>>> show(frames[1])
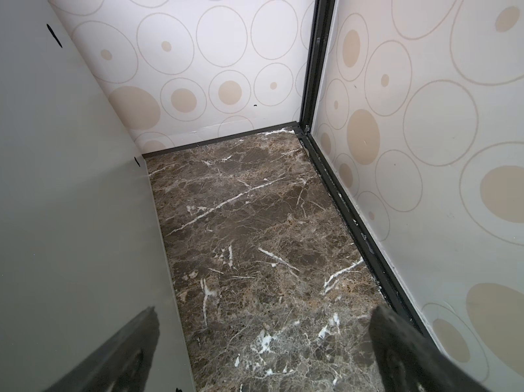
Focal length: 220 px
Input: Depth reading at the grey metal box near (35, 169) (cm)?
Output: 19.1
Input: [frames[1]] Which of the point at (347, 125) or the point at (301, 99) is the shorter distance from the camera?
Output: point at (347, 125)
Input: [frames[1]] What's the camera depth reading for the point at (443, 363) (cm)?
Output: 6.1
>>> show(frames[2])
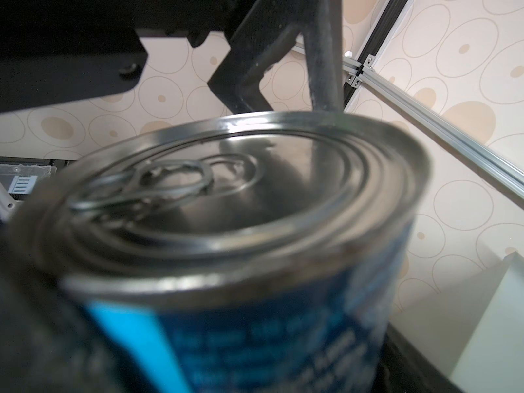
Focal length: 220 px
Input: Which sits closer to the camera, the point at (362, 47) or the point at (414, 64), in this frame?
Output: point at (414, 64)
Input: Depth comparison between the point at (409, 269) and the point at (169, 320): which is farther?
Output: point at (409, 269)
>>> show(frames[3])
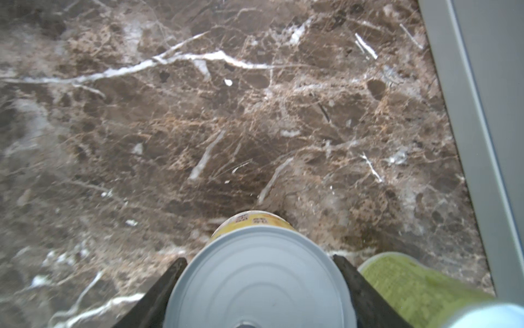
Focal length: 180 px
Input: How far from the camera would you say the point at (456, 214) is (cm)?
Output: 14.5
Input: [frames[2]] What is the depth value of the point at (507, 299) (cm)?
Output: 25.7
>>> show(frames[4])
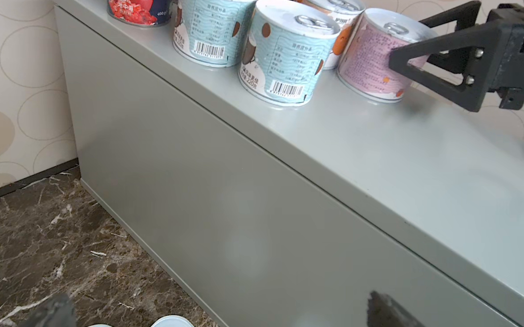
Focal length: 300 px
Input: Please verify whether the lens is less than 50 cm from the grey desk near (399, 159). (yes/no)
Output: Yes
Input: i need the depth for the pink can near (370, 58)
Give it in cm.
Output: 30.1
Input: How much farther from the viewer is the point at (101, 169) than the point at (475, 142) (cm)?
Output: 14.3
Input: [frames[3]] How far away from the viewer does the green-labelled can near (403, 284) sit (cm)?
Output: 10.8
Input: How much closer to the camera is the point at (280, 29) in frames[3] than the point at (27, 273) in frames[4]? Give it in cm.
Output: 27.0
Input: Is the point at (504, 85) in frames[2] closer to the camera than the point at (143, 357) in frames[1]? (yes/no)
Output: No
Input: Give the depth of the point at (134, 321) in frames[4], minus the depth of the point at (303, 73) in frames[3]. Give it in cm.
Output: 28.4
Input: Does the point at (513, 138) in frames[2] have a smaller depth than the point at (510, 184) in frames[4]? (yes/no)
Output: No
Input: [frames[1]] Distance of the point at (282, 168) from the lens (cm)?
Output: 52.5
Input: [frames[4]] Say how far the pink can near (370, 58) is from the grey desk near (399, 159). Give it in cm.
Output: 10.1
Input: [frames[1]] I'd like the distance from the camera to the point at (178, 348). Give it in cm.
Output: 31.3
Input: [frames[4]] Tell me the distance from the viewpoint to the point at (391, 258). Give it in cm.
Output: 23.8
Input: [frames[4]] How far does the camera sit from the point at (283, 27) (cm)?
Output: 22.6
